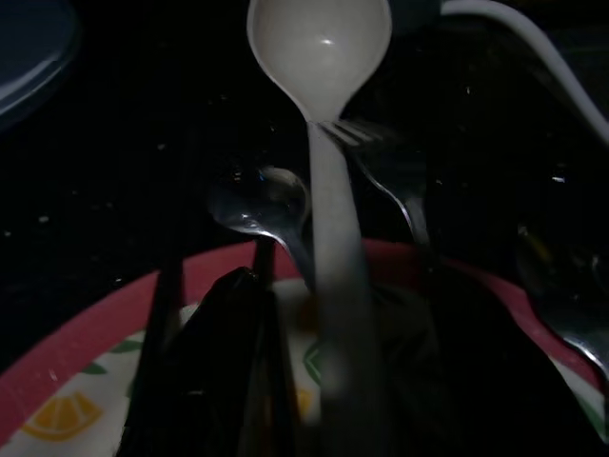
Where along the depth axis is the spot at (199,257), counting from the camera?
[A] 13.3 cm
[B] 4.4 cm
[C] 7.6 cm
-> [A] 13.3 cm
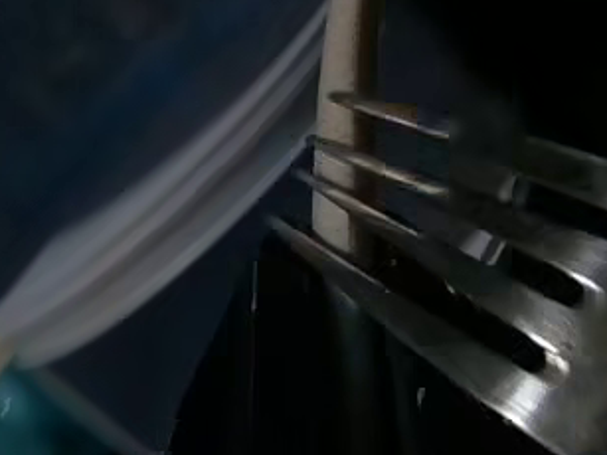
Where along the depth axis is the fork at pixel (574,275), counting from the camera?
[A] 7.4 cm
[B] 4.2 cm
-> [A] 7.4 cm
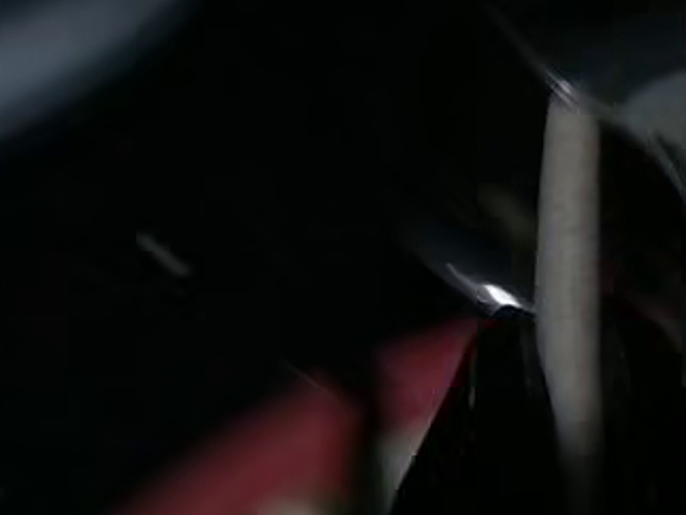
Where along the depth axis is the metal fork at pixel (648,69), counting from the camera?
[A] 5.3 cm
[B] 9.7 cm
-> [B] 9.7 cm
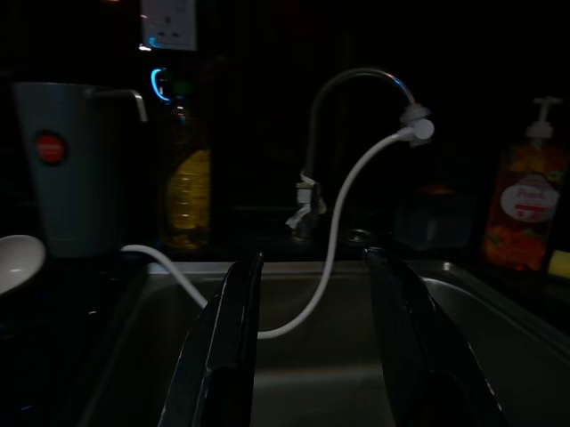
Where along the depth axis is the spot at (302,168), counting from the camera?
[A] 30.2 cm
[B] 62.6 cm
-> [B] 62.6 cm
